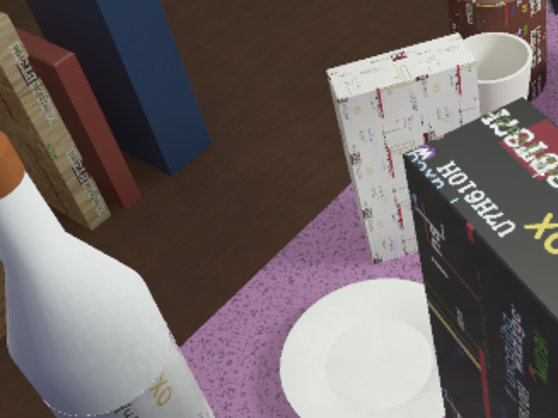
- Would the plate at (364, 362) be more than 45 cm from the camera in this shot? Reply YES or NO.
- YES
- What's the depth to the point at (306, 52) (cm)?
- 212.2 cm
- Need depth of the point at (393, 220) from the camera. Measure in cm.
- 66.5 cm
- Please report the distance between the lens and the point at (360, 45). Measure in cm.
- 209.4 cm
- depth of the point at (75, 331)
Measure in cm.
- 43.4 cm
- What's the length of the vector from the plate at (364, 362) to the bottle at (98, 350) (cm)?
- 24.3 cm
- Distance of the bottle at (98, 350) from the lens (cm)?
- 43.9 cm
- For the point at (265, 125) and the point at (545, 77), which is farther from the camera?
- the point at (265, 125)
